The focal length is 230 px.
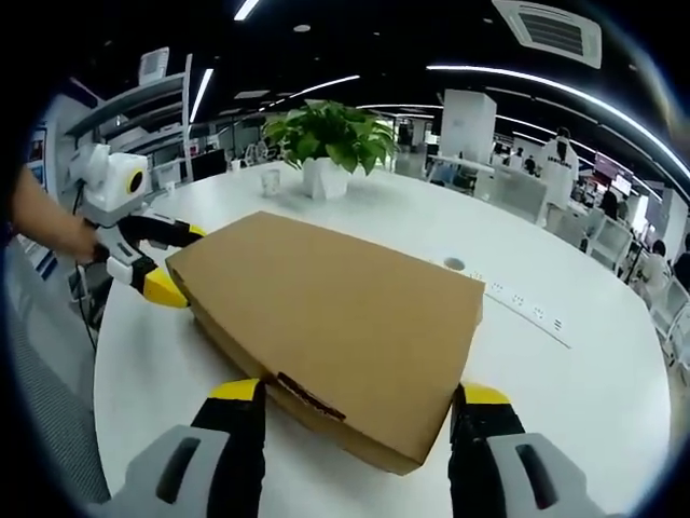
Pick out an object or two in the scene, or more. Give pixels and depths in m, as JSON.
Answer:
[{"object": "small cup", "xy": [270, 181], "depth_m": 0.662}, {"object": "power strip", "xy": [526, 313], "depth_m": 0.272}]

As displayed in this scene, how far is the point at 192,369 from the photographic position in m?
0.184

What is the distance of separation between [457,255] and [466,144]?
16.419 ft

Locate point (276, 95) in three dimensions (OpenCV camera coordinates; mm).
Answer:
(-2223, -5145, 4568)

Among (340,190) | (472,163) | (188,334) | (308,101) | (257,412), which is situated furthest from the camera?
(472,163)

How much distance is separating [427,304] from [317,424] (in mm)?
99

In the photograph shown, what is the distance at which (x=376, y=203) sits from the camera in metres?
0.623

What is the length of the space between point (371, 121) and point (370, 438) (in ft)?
2.147

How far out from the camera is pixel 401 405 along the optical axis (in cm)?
8.9

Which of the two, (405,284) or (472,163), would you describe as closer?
(405,284)

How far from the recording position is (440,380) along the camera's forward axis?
9.9cm

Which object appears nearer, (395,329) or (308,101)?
(395,329)

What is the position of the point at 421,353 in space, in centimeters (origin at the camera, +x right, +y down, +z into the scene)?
(3.4, 3.9, 11.2)

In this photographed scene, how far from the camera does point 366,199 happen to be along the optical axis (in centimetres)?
65.5

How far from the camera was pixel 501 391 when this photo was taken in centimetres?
17.9

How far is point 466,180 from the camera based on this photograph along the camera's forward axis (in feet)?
11.558

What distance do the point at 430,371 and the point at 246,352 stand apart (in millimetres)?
99

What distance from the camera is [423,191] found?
0.796 m
